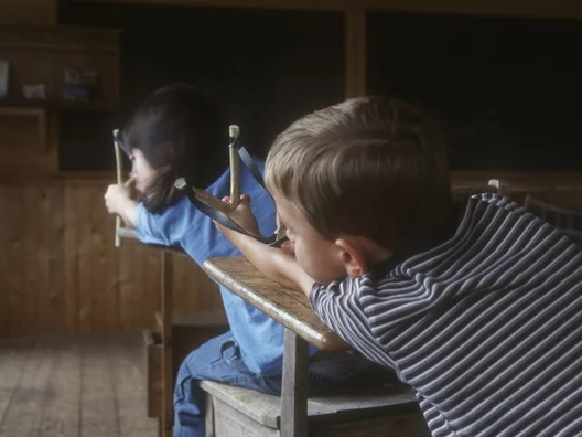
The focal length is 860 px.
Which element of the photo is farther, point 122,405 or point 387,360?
point 122,405

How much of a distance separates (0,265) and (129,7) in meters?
1.60

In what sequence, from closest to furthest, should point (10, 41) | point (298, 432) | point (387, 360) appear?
point (387, 360), point (298, 432), point (10, 41)

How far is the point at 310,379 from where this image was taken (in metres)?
1.56

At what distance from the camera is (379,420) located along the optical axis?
1.48 metres

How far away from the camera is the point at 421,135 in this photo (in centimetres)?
94

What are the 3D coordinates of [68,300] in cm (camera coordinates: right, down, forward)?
(-125, 46, 486)

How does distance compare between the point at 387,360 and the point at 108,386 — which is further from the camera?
the point at 108,386

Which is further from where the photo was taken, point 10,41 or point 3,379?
point 10,41

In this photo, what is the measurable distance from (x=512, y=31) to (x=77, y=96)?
8.66 ft

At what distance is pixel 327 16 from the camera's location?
5.06m

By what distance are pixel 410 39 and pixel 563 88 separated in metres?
1.03

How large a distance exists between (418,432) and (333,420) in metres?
0.18

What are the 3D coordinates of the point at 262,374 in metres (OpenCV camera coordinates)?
(-0.05, 0.30, 1.63)

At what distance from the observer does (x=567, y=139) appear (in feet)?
17.6

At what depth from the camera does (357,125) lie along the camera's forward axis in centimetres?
93

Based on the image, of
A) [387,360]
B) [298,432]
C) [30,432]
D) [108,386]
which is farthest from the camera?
[108,386]

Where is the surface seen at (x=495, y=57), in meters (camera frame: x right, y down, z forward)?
(1.26, -0.98, 5.25)

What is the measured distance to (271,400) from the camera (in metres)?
1.57

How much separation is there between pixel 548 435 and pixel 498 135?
4.59m

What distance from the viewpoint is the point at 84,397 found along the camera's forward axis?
357 centimetres

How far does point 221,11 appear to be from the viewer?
16.1 ft

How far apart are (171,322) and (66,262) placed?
2404 mm
